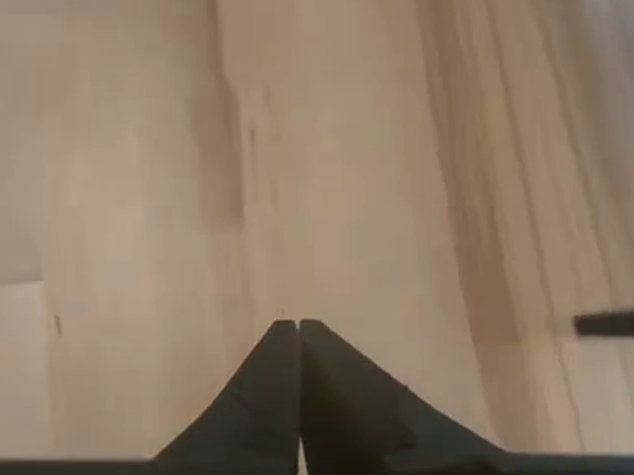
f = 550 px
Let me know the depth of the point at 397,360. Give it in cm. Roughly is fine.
28 cm

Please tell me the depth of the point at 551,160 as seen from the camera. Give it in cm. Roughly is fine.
33 cm

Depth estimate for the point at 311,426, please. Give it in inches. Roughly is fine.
3 in

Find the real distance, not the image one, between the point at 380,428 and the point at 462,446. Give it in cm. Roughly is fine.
1 cm

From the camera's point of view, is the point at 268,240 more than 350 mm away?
no

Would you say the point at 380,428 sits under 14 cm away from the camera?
yes

